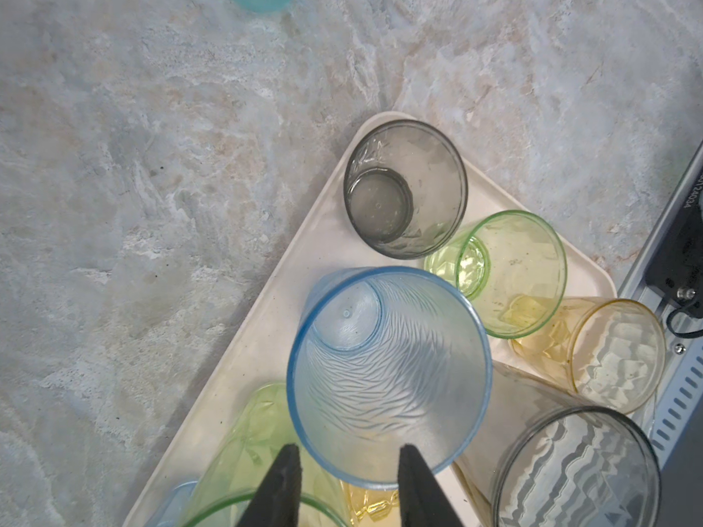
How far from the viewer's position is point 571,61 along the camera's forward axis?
292mm

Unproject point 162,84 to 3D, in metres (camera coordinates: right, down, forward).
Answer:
(-0.137, -0.122, 0.245)

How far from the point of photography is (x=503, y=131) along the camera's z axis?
0.286 metres

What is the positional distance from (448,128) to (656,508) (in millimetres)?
254

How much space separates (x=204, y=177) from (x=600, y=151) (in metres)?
0.340

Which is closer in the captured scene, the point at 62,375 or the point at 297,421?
the point at 297,421

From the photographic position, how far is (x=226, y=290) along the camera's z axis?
0.257 metres

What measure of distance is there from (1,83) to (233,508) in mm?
299

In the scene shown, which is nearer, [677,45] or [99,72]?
[99,72]

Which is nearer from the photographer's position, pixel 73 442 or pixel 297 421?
pixel 297 421

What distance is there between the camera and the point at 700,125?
1.034 ft

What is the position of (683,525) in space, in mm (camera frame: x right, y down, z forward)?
(334, 247, 328)

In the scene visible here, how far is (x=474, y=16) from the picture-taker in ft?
0.912

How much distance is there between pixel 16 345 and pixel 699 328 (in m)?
0.582

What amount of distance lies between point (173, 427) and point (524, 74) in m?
0.394

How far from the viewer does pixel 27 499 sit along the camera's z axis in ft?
0.794

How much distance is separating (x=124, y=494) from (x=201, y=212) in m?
0.209

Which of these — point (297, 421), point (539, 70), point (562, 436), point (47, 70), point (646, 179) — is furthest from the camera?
point (646, 179)

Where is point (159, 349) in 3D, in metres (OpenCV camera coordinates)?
(-0.145, 0.061, 0.251)

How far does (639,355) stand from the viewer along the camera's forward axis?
0.227m

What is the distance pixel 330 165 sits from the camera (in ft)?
0.871

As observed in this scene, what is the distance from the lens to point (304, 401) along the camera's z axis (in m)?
0.133

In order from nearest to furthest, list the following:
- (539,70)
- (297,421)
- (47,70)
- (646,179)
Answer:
(297,421) → (47,70) → (539,70) → (646,179)
